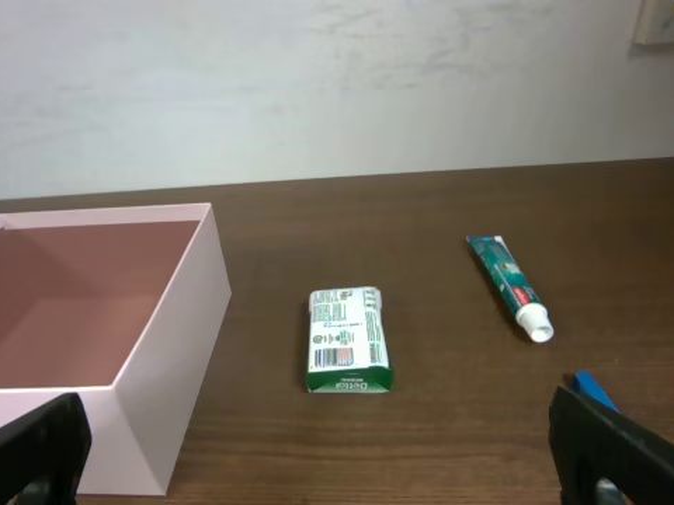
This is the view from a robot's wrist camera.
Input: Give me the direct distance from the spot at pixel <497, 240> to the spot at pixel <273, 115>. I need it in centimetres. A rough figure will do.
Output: 32 centimetres.
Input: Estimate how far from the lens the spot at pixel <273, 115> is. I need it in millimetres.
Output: 579 millimetres.
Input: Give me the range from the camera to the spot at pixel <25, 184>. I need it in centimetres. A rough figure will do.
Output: 63 centimetres.
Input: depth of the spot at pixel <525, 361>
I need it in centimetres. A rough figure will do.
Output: 33 centimetres.
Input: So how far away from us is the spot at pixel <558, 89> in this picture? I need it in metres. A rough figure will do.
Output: 0.56 metres.
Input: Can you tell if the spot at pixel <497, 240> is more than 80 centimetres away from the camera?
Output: No.
